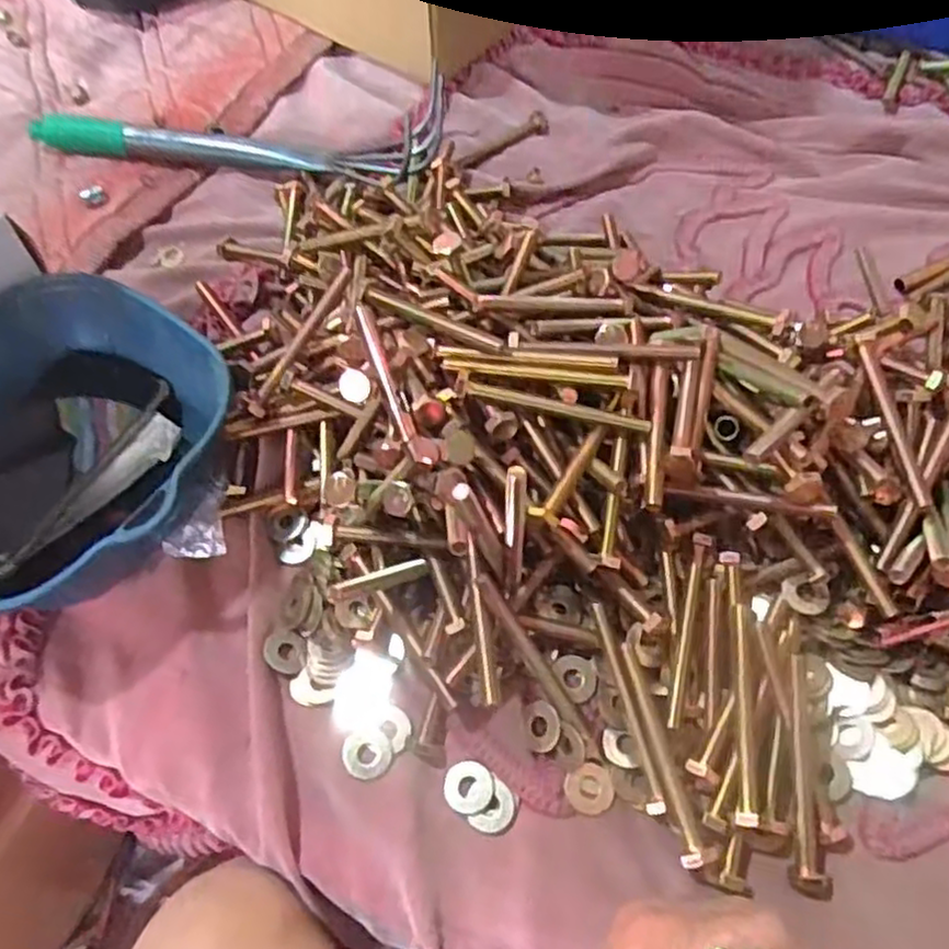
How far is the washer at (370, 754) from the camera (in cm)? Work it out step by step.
Edges: (341, 754), (394, 754)
Real size parallel to the image plane ≈ 2.8 cm
Size in pixels = 394 − 341 = 53 px
Focal length ≈ 780 px
Distance = focal length × real size / size in pixels = 780 × 2.8 / 53 = 41.2 cm
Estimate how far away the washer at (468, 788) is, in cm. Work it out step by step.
Edges: (468, 760), (468, 816)
Real size parallel to the image plane ≈ 2.8 cm
Size in pixels = 816 − 760 = 56 px
Distance = focal length × real size / size in pixels = 780 × 2.8 / 56 = 39.0 cm
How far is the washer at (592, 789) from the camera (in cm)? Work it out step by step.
Edges: (589, 761), (589, 816)
Real size parallel to the image plane ≈ 2.8 cm
Size in pixels = 816 − 761 = 55 px
Distance = focal length × real size / size in pixels = 780 × 2.8 / 55 = 39.7 cm
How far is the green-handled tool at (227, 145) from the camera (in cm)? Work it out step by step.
Edges: (33, 140), (444, 96)
Real size parallel to the image plane ≈ 34.5 cm
Size in pixels = √((444 − 33)² + (140 − 96)²) = 413 px
Distance = focal length × real size / size in pixels = 780 × 34.5 / 413 = 65.2 cm
